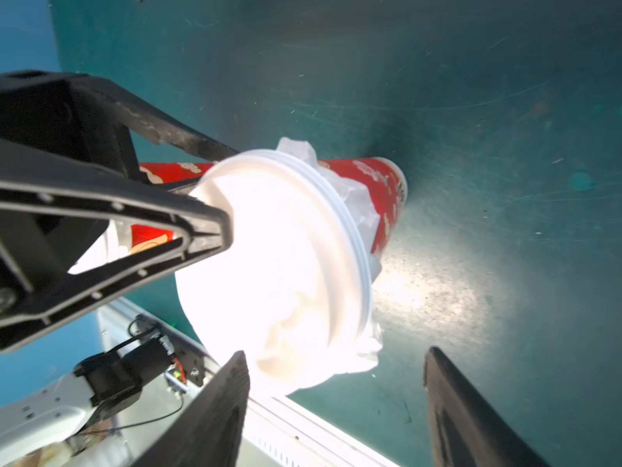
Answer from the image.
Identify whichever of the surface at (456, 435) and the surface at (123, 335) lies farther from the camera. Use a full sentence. Comparing the surface at (123, 335) and the surface at (456, 435), the more distant object is the surface at (123, 335).
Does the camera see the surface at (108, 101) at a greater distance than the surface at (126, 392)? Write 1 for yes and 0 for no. 0
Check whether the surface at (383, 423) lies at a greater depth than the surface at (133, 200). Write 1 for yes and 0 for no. 1
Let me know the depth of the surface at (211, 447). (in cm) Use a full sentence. In this image, the depth of the surface at (211, 447) is roughly 7.8 cm.
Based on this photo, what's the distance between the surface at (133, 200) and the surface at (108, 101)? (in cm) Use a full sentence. Measured in 3D, the distance from the surface at (133, 200) to the surface at (108, 101) is 6.3 cm.
